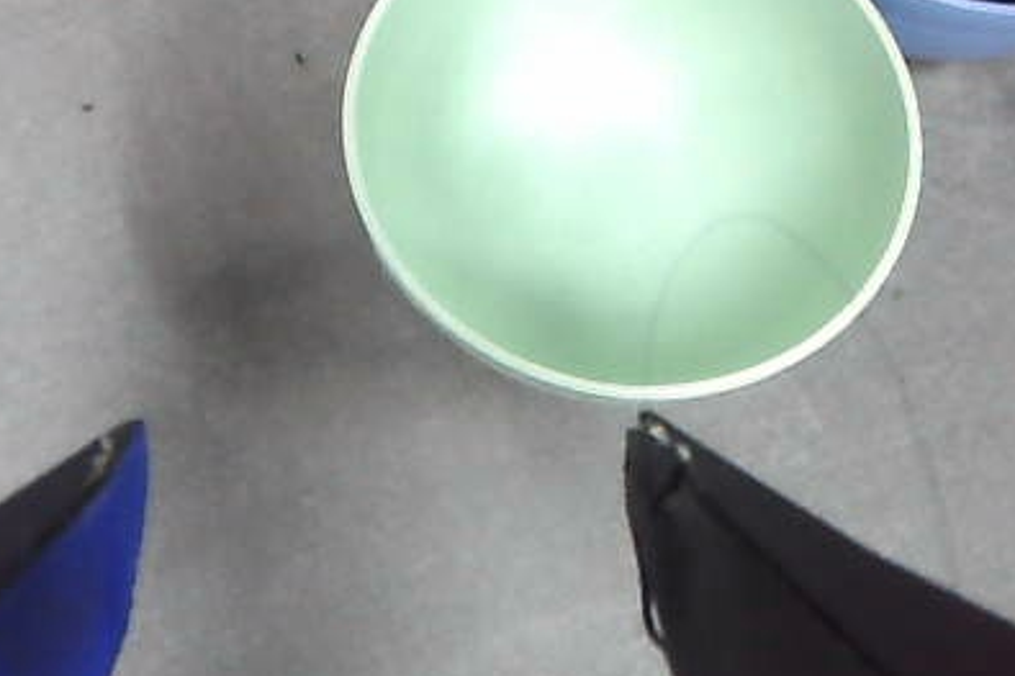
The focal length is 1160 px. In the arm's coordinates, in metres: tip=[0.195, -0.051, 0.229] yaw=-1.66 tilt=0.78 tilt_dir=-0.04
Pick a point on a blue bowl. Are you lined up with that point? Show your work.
Blue bowl: at (954, 6)
Where the gripper would land if lowered vertically: (434, 651)
Offset right in the image ≈ 0.144 m
Offset up in the image ≈ 0.157 m
Image right, in the arm's axes = (cos(yaw), sin(yaw)) = (cos(-1.66), sin(-1.66)) = (-0.089, -0.996)
Image up, in the arm's axes = (-sin(yaw), cos(yaw)) = (0.996, -0.089)
Move = offset right × image right + offset up × image up = 0.144 × (-0.089, -0.996) + 0.157 × (0.996, -0.089) = (0.144, -0.157) m
Target = tip + move = (0.195, -0.051) + (0.144, -0.157) = (0.339, -0.208) m
Length of the move = √(0.144² + (-0.157)²) = 0.213 m
Lined up (within 0.02 m)? 0.213 ≥ 0.02, so no
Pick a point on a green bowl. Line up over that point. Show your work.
Green bowl: at (630, 114)
Where the gripper would land if lowered vertically: (434, 651)
Offset right in the image ≈ 0.067 m
Offset up in the image ≈ 0.163 m
Image right, in the arm's axes = (cos(yaw), sin(yaw)) = (cos(-1.66), sin(-1.66)) = (-0.089, -0.996)
Image up, in the arm's axes = (-sin(yaw), cos(yaw)) = (0.996, -0.089)
Move = offset right × image right + offset up × image up = 0.067 × (-0.089, -0.996) + 0.163 × (0.996, -0.089) = (0.156, -0.081) m
Target = tip + move = (0.195, -0.051) + (0.156, -0.081) = (0.351, -0.132) m
Length of the move = √(0.156² + (-0.081)²) = 0.176 m
Lined up already (within 0.02 m)? 0.176 ≥ 0.02, so no
